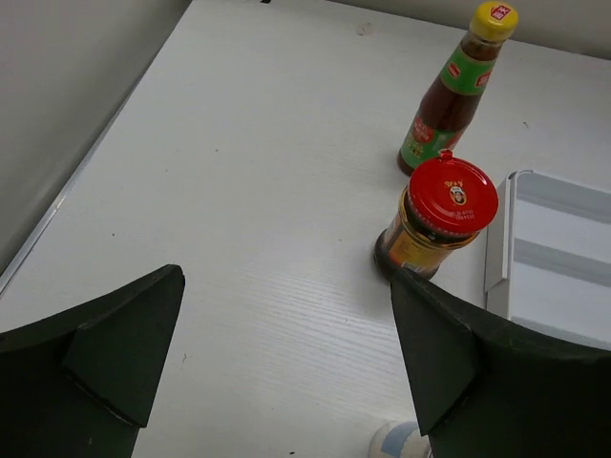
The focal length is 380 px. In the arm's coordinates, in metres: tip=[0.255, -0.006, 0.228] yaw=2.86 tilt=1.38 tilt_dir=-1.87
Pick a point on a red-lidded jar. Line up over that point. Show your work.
Red-lidded jar: pixel (449, 202)
Where the gripper would land: (273, 363)
Gap right in the image ≈ 0.120 m
Gap up in the image ≈ 0.090 m
Image right, in the arm's axes = (cos(yaw), sin(yaw)) = (cos(2.86), sin(2.86)) = (-0.961, 0.278)
Image up, in the arm's axes = (-sin(yaw), cos(yaw)) = (-0.278, -0.961)
Move = gap right × image right + gap up × image up = 0.120 × (-0.961, 0.278) + 0.090 × (-0.278, -0.961) = (-0.140, -0.053) m
New position = tip + move = (0.255, -0.006) + (-0.140, -0.053) = (0.115, -0.059) m
Length of the move = √((-0.140)² + (-0.053)²) = 0.150 m
Already lined up (within 0.02 m)? 0.150 ≥ 0.02, so no
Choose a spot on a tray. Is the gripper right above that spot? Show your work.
Tray: pixel (548, 248)
Where the gripper would land: (273, 363)
Gap right in the image ≈ 0.274 m
Gap up in the image ≈ 0.108 m
Image right, in the arm's axes = (cos(yaw), sin(yaw)) = (cos(2.86), sin(2.86)) = (-0.961, 0.278)
Image up, in the arm's axes = (-sin(yaw), cos(yaw)) = (-0.278, -0.961)
Move = gap right × image right + gap up × image up = 0.274 × (-0.961, 0.278) + 0.108 × (-0.278, -0.961) = (-0.293, -0.028) m
New position = tip + move = (0.255, -0.006) + (-0.293, -0.028) = (-0.038, -0.034) m
Length of the move = √((-0.293)² + (-0.028)²) = 0.294 m
Lined up (within 0.02 m)? 0.294 ≥ 0.02, so no
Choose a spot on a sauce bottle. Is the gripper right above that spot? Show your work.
Sauce bottle: pixel (449, 105)
Where the gripper would land: (273, 363)
Gap right in the image ≈ 0.152 m
Gap up in the image ≈ 0.209 m
Image right, in the arm's axes = (cos(yaw), sin(yaw)) = (cos(2.86), sin(2.86)) = (-0.961, 0.278)
Image up, in the arm's axes = (-sin(yaw), cos(yaw)) = (-0.278, -0.961)
Move = gap right × image right + gap up × image up = 0.152 × (-0.961, 0.278) + 0.209 × (-0.278, -0.961) = (-0.204, -0.159) m
New position = tip + move = (0.255, -0.006) + (-0.204, -0.159) = (0.051, -0.165) m
Length of the move = √((-0.204)² + (-0.159)²) = 0.259 m
Lined up (within 0.02 m)? 0.259 ≥ 0.02, so no
